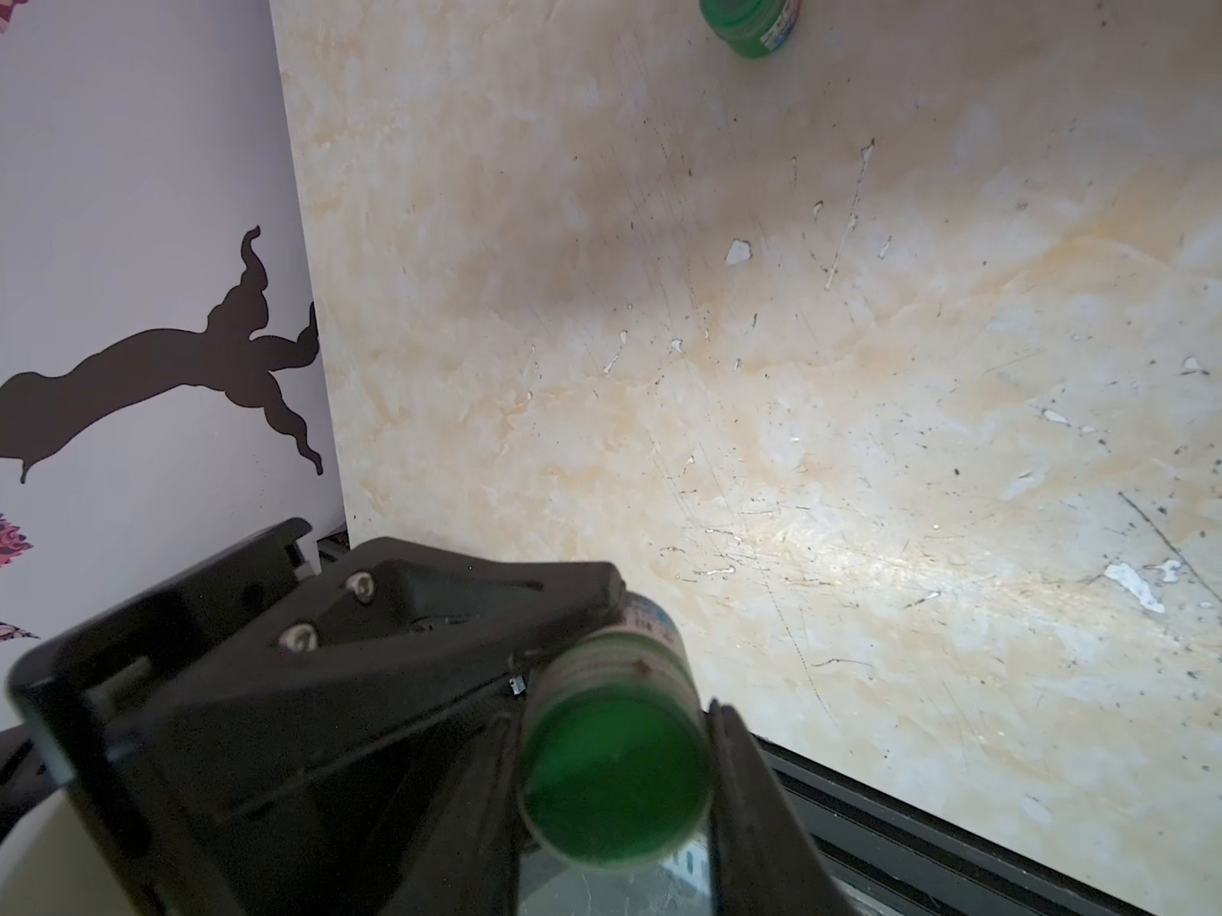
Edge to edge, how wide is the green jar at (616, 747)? It's about 3.0 centimetres across.
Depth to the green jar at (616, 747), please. That's 8.3 centimetres.
